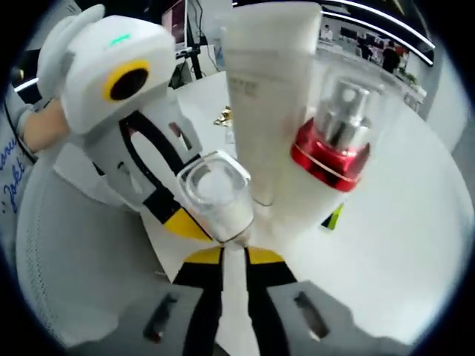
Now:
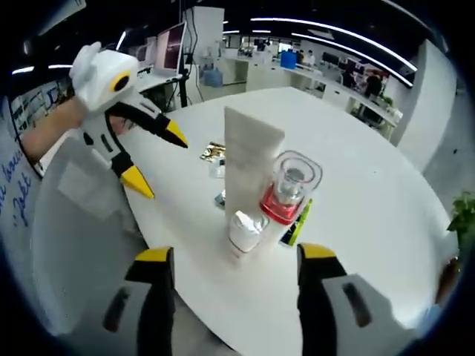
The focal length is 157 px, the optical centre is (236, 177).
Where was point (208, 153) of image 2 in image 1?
[224, 117]
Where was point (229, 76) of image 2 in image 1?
hidden
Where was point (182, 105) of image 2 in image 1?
[197, 78]
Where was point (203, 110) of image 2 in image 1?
[218, 80]
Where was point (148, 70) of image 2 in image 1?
hidden
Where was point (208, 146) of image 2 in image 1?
[223, 111]
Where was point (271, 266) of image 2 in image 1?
[303, 258]
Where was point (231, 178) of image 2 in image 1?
[241, 117]
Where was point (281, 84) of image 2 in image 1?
hidden
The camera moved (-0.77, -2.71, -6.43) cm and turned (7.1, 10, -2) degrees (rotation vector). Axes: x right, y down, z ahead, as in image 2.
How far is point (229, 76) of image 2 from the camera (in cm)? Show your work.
Same point in image 1: hidden, so can't triangulate
Estimated depth ≈ 299.6 cm
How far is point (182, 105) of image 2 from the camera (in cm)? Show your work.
Same point in image 1: (197, 78)
Lens distortion: too large to triangulate
Estimated depth ≈ 74.0 cm
